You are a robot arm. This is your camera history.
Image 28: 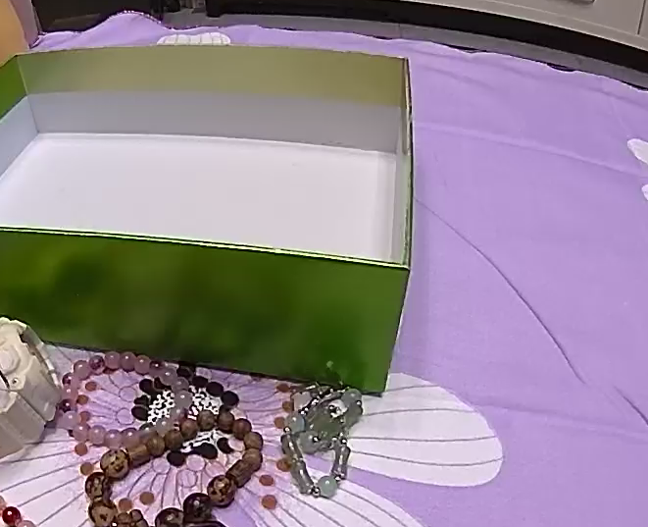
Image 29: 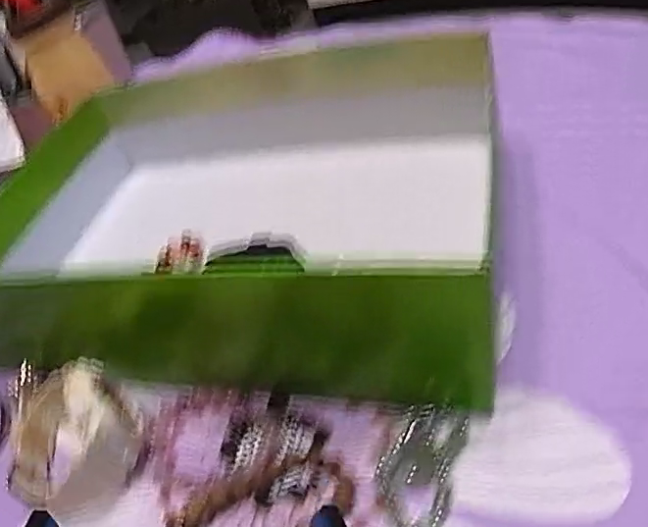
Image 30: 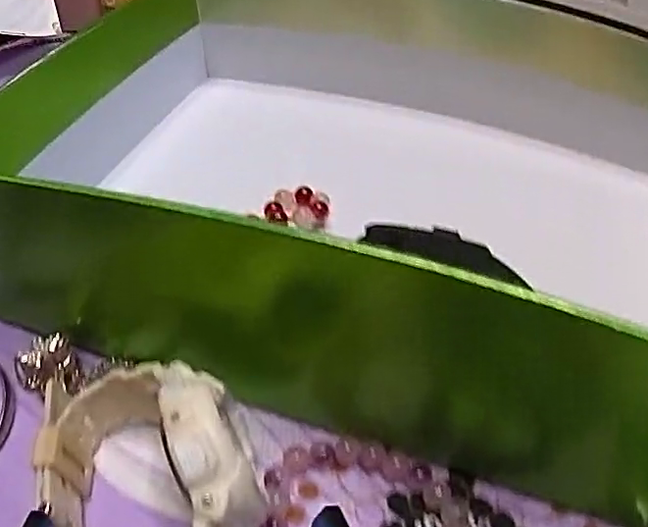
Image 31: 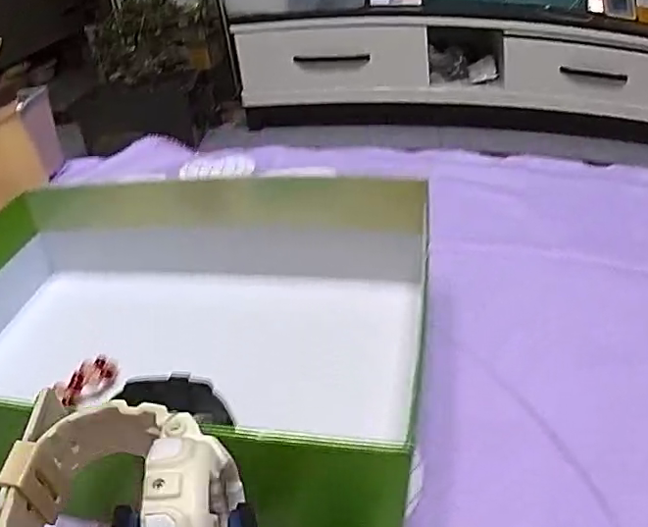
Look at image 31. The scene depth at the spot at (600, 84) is 68.8 inches.
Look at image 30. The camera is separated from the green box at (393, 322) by 5.4 inches.
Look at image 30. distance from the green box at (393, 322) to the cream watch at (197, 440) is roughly 2.0 inches
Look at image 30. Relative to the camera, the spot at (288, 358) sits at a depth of 6.3 inches.
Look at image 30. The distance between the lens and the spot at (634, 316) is 8.6 inches.
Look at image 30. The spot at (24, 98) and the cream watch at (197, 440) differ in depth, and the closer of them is the cream watch at (197, 440).
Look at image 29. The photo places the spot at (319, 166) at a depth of 15.1 inches.
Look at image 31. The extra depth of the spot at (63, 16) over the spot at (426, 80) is 63.6 inches.
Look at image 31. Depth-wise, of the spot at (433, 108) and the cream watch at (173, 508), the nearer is the cream watch at (173, 508).
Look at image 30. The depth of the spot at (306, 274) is 5.3 inches.
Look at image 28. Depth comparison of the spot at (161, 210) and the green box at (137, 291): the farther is the spot at (161, 210).
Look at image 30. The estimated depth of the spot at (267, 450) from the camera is 6.8 inches.
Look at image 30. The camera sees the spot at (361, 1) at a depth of 11.4 inches.
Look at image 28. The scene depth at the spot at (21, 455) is 8.9 inches.
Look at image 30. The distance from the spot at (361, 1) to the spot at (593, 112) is 5.0 inches.
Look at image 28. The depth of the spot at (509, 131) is 18.2 inches.
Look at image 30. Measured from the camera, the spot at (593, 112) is 11.1 inches away.
